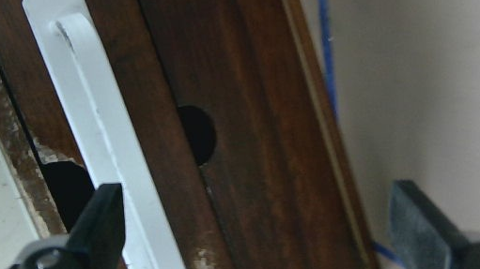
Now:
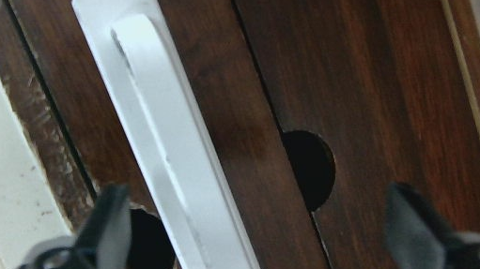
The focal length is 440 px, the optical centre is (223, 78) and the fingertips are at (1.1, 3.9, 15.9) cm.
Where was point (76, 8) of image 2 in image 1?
[25, 7]
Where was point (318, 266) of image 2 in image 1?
[205, 207]
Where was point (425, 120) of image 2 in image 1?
[279, 101]
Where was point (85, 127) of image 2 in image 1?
[28, 96]
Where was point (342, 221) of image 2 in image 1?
[222, 174]
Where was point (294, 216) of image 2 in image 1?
[187, 168]
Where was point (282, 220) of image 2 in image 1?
[178, 172]
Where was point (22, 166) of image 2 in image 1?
out of view
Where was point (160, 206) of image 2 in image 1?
[88, 161]
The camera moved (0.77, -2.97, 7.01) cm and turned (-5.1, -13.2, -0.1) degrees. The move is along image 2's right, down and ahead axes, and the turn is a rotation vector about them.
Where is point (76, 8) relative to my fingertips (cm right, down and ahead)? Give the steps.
Match in image 1: (25, 7)
Lens distortion: small
With the camera's turn undone = (25, 7) rotated by (5.1, 13.2, 0.1) degrees = (135, -28)
Disparity in x = 135 - 76 = 59 px
Pixels from centre = 135 - 223 = -88 px
Depth = (focal length × move right - pixels from centre × move ahead) / disparity = (440 × 0.77 - (-88) × 7.01) / 59 = (338.8 - (-616.88)) / 59 = 955.68 / 59 = 16.2 cm
Right of the camera = (x - centre x) × depth / focal length = (76 - 223) × 16.2 / 440 = -5.4 cm
Down from the camera = (y - centre y) × depth / focal length = (8 - 78) × 16.2 / 440 = -2.6 cm
Offset = (right, down, depth) - fingertips = (-5.4, -2.6, 16.2) - (1.1, 3.9, 15.9) = (-6.5, -6.5, 0.3) cm
Would the fingertips close on that exact spot? no
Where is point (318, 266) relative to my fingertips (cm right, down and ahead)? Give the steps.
Match in image 1: (205, 207)
Lens distortion: small
With the camera's turn undone = (205, 207) rotated by (5.1, 13.2, 0.1) degrees = (307, 167)
Disparity in y = 167 - 266 = -99 px
Pixels from centre = 167 - 78 = 89 px
Depth = (focal length × move down - pixels from centre × move ahead) / disparity = (440 × (-2.97) - 89 × 7.01) / (-99) = (-1306.8 - 623.89) / (-99) = -1930.69 / (-99) = 19.5 cm
Right of the camera = (x - centre x) × depth / focal length = (318 - 223) × 19.5 / 440 = 4.2 cm
Down from the camera = (y - centre y) × depth / focal length = (266 - 78) × 19.5 / 440 = 8.3 cm
Offset = (right, down, depth) - fingertips = (4.2, 8.3, 19.5) - (1.1, 3.9, 15.9) = (3.1, 4.4, 3.6) cm
Would the fingertips close on that exact spot? no
